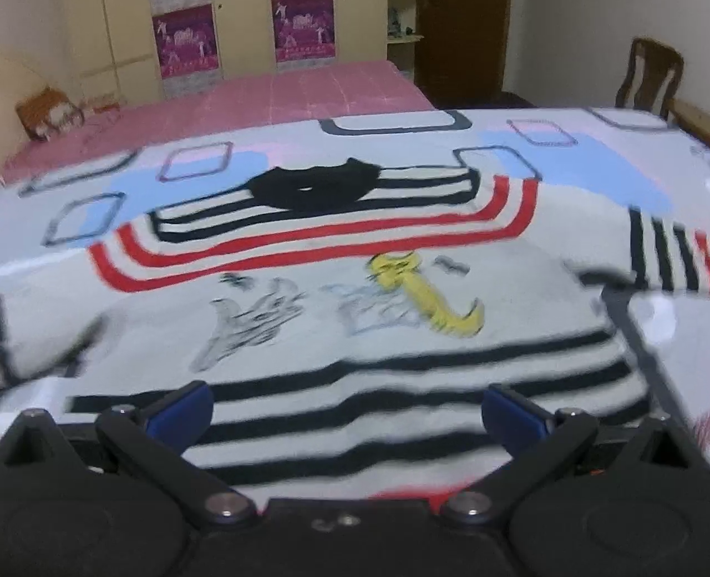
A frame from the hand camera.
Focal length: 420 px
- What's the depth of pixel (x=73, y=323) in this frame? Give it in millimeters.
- 300 mm
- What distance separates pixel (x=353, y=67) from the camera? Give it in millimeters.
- 1902 mm
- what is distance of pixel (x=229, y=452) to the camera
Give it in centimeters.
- 23.3 cm
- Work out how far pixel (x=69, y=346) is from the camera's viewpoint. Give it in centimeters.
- 28.5 cm
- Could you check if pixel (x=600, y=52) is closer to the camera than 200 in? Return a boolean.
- true
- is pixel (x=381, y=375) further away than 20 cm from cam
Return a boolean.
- true
